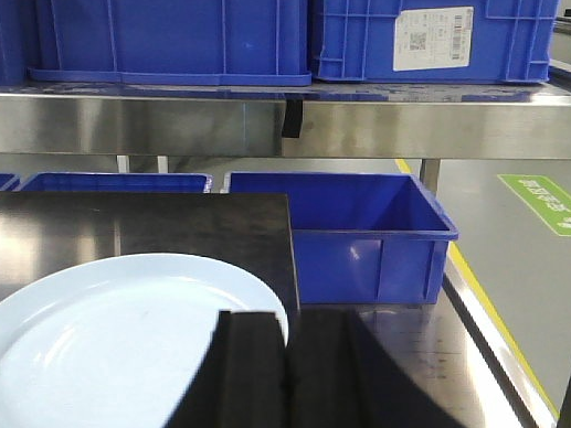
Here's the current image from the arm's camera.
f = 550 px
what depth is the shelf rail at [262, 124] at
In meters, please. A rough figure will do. The shelf rail at [262, 124] sits about 0.54 meters away.
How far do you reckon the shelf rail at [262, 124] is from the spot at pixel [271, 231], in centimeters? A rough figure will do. About 11 centimeters, straight-line.
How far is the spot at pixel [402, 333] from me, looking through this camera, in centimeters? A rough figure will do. 104 centimeters from the camera.
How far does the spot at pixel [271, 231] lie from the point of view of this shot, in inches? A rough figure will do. Close to 20 inches.
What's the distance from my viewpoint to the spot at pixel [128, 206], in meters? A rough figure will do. 0.57 meters.
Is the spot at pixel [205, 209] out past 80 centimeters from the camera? No
